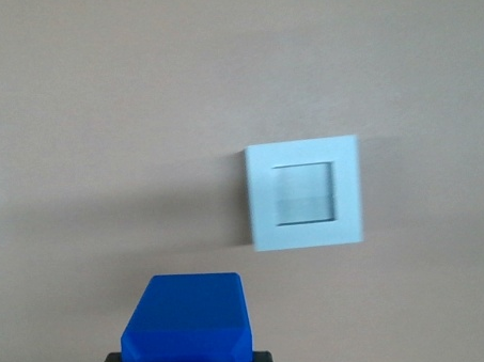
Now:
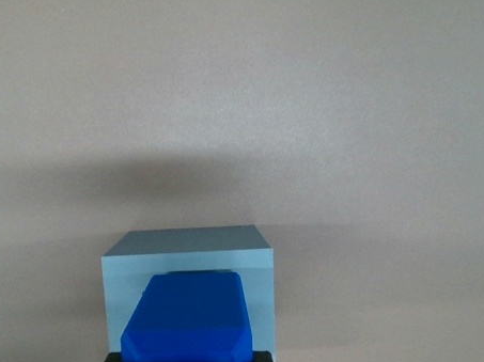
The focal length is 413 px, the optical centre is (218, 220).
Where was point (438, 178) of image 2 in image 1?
[463, 101]
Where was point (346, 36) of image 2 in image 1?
[391, 4]
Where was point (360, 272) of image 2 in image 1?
[408, 173]
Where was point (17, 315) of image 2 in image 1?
[165, 214]
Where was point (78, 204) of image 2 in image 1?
[206, 132]
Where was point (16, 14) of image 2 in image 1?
[163, 4]
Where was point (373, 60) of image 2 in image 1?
[410, 19]
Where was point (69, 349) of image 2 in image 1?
[201, 238]
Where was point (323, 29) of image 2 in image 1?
[374, 0]
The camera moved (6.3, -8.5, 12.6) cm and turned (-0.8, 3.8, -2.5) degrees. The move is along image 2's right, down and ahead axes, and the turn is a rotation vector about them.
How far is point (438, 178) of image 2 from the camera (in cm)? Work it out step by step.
In image 1: (463, 101)
Lens distortion: small
Corrected for the turn = (463, 101) rotated by (0.8, -3.8, 2.5) degrees = (433, 109)
Shift in y = 109 − 178 = -69 px
Pixels from centre = 109 − 220 = -111 px
Depth = (focal length × move down − pixels from centre × move ahead) / shift = (413 × (-8.5) − (-111) × 12.6) / (-69) = (-3510.5 − (-1398.6)) / (-69) = -2111.9 / (-69) = 30.6 cm
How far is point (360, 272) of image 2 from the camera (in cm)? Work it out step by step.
In image 1: (408, 173)
Lens distortion: small
Corrected for the turn = (408, 173) rotated by (0.8, -3.8, 2.5) degrees = (378, 176)
Shift in y = 176 − 272 = -96 px
Pixels from centre = 176 − 220 = -44 px
Depth = (focal length × move down − pixels from centre × move ahead) / shift = (413 × (-8.5) − (-44) × 12.6) / (-96) = (-3510.5 − (-554.4)) / (-96) = -2956.1 / (-96) = 30.8 cm
